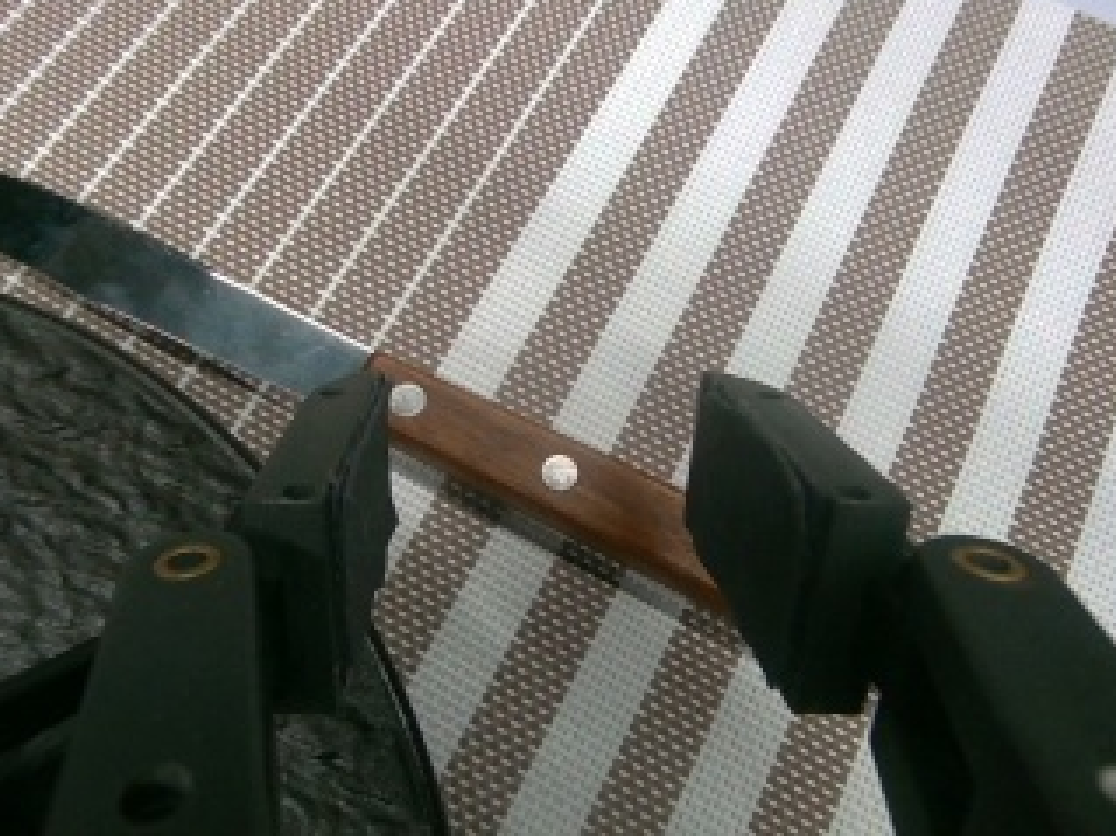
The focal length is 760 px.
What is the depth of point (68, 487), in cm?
10.9
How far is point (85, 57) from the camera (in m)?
0.152
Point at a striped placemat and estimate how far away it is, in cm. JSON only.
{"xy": [862, 197], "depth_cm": 14.9}
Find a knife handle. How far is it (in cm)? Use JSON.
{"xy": [620, 512], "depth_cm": 12.1}
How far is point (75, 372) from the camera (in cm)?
11.0
